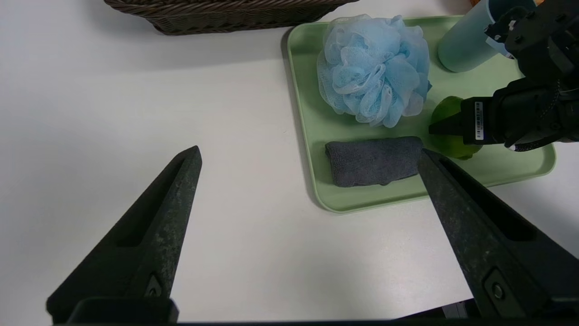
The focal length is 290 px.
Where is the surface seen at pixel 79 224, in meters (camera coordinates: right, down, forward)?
(-0.241, 0.068, 0.332)

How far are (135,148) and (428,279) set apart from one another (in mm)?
410

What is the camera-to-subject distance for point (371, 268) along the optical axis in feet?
1.220

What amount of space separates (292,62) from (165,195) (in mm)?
340

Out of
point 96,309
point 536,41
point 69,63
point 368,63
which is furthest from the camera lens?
point 69,63

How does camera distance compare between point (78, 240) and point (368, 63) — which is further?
point (78, 240)

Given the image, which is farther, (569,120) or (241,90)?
(241,90)

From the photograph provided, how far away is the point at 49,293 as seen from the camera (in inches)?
12.38

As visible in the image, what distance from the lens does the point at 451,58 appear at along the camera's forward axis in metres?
0.421

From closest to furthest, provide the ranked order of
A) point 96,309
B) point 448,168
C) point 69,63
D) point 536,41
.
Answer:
point 96,309
point 448,168
point 536,41
point 69,63

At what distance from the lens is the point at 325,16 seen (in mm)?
431

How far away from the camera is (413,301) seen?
37.1cm

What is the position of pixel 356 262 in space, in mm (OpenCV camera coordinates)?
(86, 125, 371)

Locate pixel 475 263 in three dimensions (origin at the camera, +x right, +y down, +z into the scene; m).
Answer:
(0.057, 0.030, 0.088)

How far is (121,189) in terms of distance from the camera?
34.5cm

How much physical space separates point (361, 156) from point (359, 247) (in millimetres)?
120

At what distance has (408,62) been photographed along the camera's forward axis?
12.19 inches

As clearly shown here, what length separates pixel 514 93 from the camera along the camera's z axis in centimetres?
28.4

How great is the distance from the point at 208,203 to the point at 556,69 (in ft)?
1.177

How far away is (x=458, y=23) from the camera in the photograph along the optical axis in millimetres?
396

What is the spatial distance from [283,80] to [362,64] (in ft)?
0.426

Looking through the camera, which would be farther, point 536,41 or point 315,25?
point 315,25

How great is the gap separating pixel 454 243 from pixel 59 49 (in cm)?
47.1
